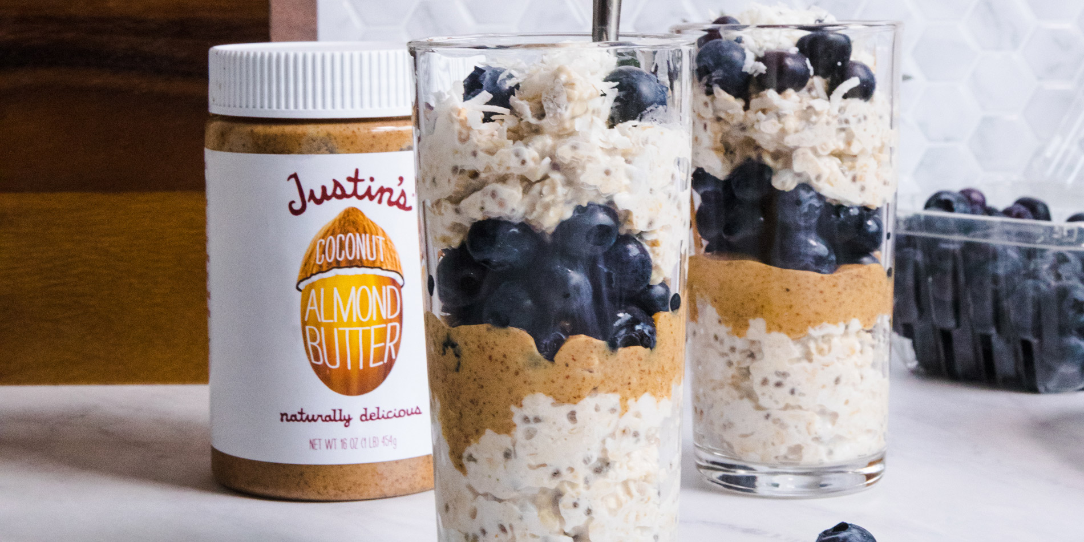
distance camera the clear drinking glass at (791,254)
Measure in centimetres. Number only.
46.6
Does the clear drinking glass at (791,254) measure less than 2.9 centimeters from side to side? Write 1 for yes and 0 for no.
0
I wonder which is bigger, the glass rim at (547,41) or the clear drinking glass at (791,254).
clear drinking glass
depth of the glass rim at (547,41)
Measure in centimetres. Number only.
38.2
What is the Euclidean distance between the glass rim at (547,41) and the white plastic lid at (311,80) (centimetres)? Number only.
10.3
